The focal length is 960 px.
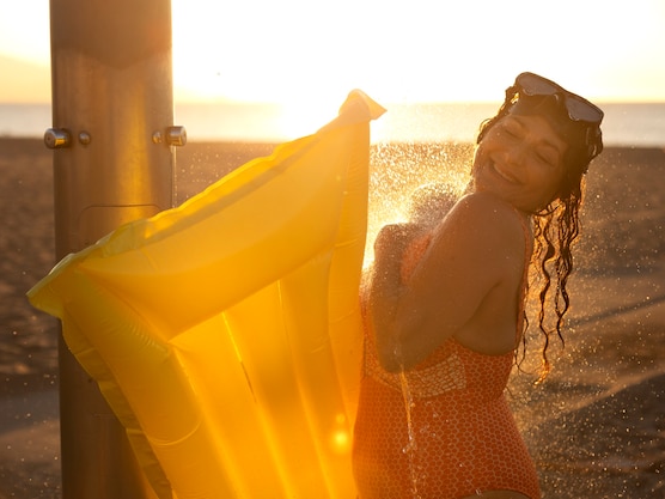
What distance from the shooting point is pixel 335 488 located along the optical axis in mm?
2615

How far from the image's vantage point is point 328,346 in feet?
7.99

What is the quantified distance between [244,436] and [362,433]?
11.9 inches

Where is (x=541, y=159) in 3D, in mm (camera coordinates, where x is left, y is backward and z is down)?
(-510, -2350, -219)

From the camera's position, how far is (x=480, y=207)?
7.17 feet

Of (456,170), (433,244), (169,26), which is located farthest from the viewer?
(456,170)

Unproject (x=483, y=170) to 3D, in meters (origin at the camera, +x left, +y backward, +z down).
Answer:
(-0.38, -2.40, -0.20)

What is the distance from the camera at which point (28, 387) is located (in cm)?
606

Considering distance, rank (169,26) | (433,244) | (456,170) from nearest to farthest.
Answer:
(433,244) → (169,26) → (456,170)

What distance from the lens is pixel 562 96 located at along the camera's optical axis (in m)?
2.35

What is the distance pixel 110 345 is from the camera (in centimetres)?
214

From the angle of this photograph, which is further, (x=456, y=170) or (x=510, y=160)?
(x=456, y=170)

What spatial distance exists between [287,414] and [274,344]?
20 centimetres

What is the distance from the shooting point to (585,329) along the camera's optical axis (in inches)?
304

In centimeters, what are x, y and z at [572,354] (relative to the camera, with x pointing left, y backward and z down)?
(-172, -689, 75)

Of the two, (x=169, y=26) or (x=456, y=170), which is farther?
(x=456, y=170)

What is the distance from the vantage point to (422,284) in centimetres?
217

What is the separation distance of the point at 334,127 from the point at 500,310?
23.3 inches

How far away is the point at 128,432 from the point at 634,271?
920cm

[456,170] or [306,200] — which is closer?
[306,200]

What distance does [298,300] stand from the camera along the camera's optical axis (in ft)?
7.83

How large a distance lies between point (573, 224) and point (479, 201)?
618 mm

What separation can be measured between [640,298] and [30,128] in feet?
210
